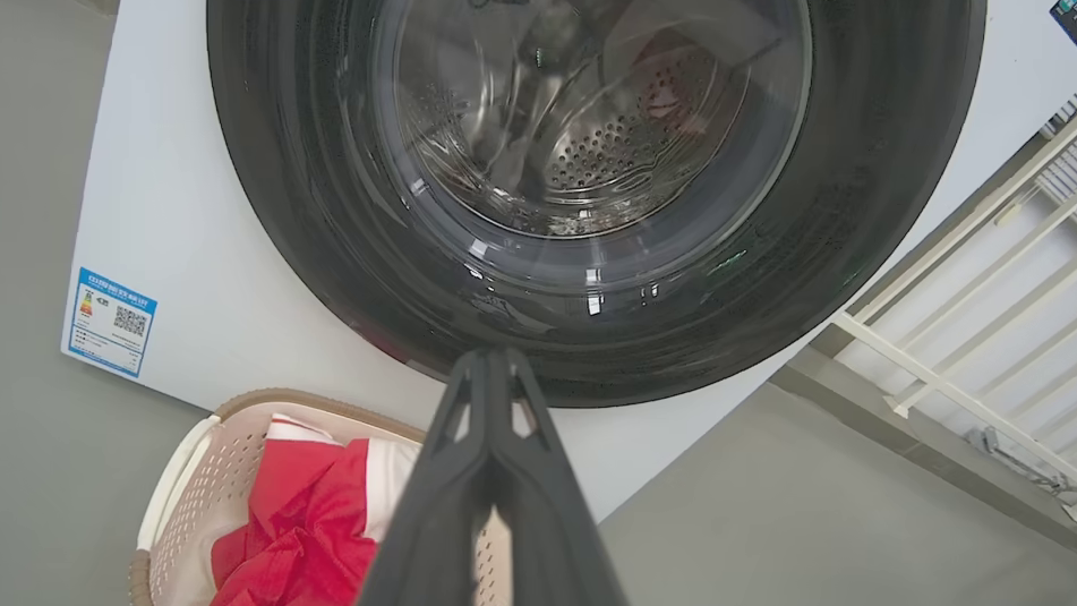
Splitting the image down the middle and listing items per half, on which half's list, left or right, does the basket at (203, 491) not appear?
right
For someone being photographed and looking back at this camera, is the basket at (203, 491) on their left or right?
right
